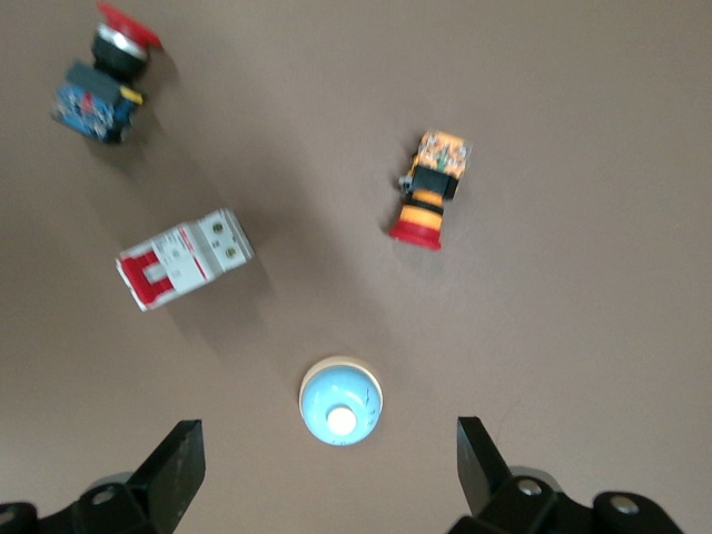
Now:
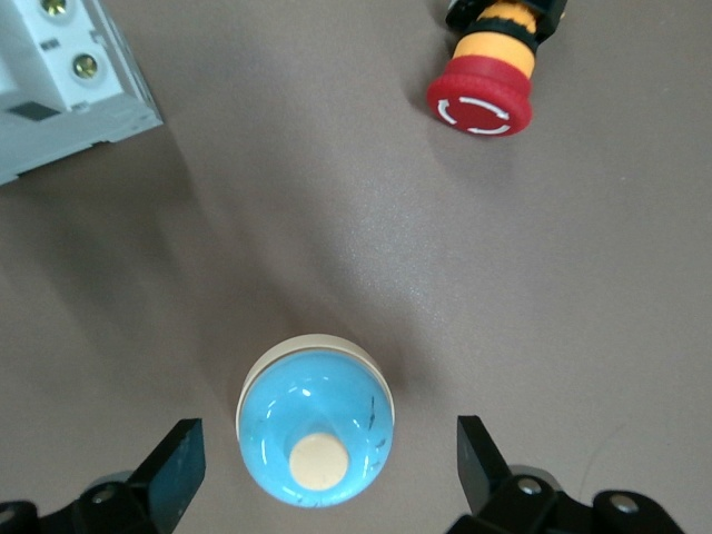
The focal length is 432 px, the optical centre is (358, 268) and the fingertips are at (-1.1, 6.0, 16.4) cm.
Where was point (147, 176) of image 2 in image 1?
[248, 281]
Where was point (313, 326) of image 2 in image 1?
[336, 351]
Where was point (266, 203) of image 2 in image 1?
[309, 289]
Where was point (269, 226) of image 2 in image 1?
[312, 301]
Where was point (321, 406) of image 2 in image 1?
[341, 394]
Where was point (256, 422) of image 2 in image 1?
[310, 403]
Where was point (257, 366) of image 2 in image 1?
[309, 374]
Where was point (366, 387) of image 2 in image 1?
[364, 383]
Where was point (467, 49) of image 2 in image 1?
[407, 216]
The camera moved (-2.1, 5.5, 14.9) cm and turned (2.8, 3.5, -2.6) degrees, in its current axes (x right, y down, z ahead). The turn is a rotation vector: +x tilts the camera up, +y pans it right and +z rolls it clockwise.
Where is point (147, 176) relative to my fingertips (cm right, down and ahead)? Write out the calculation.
Same point in image 1: (248, 281)
Lens distortion: small
Without the rotation = (248, 281) rotated by (-2.8, -3.5, 2.6) degrees = (218, 297)
Parallax in y = 297 − 176 = 121 px
Pixels from centre = 297 − 268 = 29 px
Depth = (focal length × move down − pixels from centre × move ahead) ÷ parallax = (432 × 5.5 − 29 × 14.9) ÷ 121 = (2376 − 432.1) ÷ 121 = 1943.9 ÷ 121 = 16.1 cm
Right of the camera = (x − centre x) × depth ÷ focal length = (147 − 358) × 16.1 ÷ 432 = -7.9 cm
Down from the camera = (y − centre y) × depth ÷ focal length = (176 − 268) × 16.1 ÷ 432 = -3.4 cm
From the fingertips = (right, down, depth) − fingertips = (-7.9, -3.4, 16.1) − (-1.1, 6.0, 16.4) = (-6.8, -9.4, -0.3) cm
Would the fingertips close on that exact spot? no
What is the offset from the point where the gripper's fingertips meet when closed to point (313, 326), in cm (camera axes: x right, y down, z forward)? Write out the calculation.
Same point in image 1: (336, 351)
Lens distortion: small
Without the rotation = (336, 351) rotated by (-2.8, -3.5, 2.6) degrees = (305, 372)
Parallax in y = 372 − 326 = 46 px
Pixels from centre = 372 − 268 = 104 px
Depth = (focal length × move down − pixels from centre × move ahead) ÷ parallax = (432 × 5.5 − 104 × 14.9) ÷ 46 = (2376 − 1549.6) ÷ 46 = 826.4 ÷ 46 = 18.0 cm
Right of the camera = (x − centre x) × depth ÷ focal length = (313 − 358) × 18.0 ÷ 432 = -1.9 cm
Down from the camera = (y − centre y) × depth ÷ focal length = (326 − 268) × 18.0 ÷ 432 = 2.4 cm
From the fingertips = (right, down, depth) − fingertips = (-1.9, 2.4, 18.0) − (-1.1, 6.0, 16.4) = (-0.8, -3.6, 1.6) cm
Would the fingertips close on that exact spot? no
